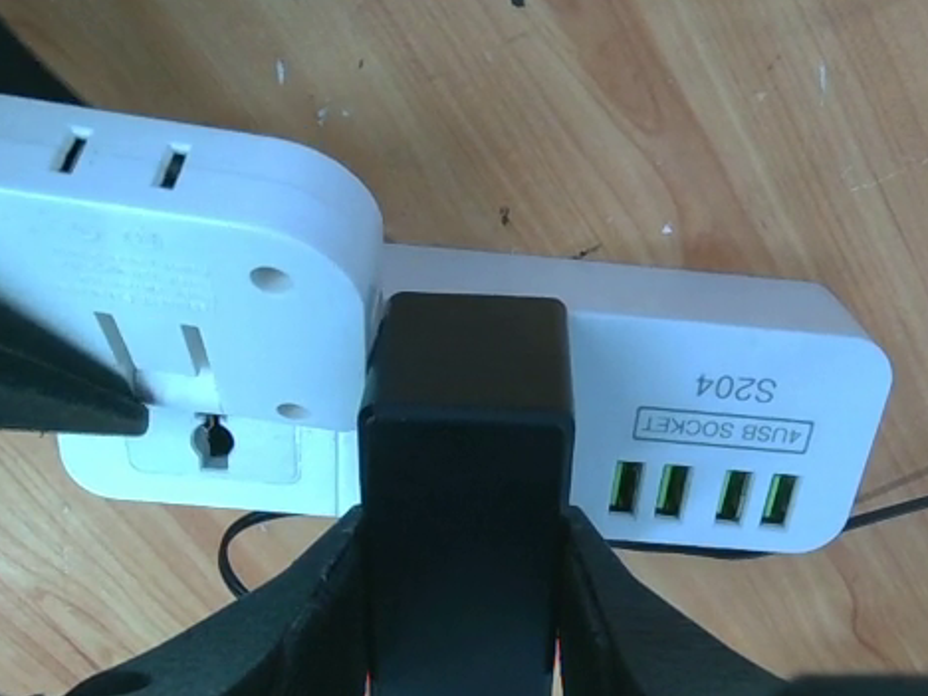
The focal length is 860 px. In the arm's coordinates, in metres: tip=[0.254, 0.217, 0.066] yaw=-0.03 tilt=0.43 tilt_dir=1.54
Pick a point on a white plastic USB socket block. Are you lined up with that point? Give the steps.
White plastic USB socket block: at (44, 195)
Going straight down, the gripper lands at: (467, 521)
Offset right in the picture: about -0.052 m
Offset up in the picture: about 0.059 m
Picture right, in the arm's axes = (cos(yaw), sin(yaw)) = (cos(-0.03), sin(-0.03)) = (1.000, -0.030)
Picture up, in the arm's axes = (-sin(yaw), cos(yaw)) = (0.030, 1.000)
Move = offset right * picture right + offset up * picture up = -0.052 * (1.000, -0.030) + 0.059 * (0.030, 1.000) = (-0.050, 0.061) m
New position = tip + move = (0.254, 0.217) + (-0.050, 0.061) = (0.204, 0.278) m
Length of the move = sqrt((-0.050)^2 + 0.061^2) = 0.079 m
Lined up (within 0.02 m)? 0.079 >= 0.02, so no
